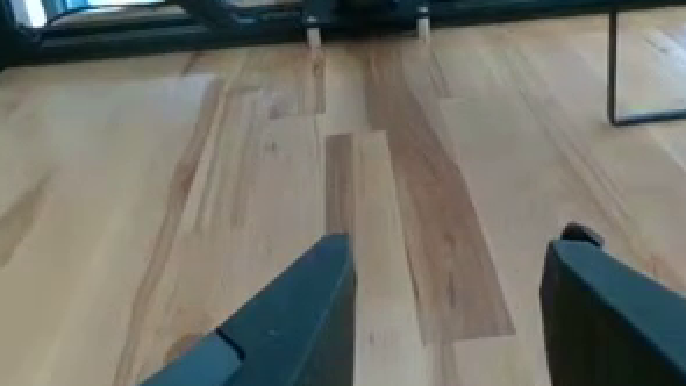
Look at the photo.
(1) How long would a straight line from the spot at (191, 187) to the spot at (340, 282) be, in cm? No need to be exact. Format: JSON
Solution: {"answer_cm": 42}
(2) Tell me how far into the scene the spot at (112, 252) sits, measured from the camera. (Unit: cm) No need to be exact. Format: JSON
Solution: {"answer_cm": 44}
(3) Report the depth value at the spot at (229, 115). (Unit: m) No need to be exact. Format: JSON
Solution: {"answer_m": 0.59}
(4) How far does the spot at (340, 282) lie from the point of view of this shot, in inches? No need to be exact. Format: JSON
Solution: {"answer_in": 3}
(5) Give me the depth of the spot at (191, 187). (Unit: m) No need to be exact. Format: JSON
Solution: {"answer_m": 0.49}
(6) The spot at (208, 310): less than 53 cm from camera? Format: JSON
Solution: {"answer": true}
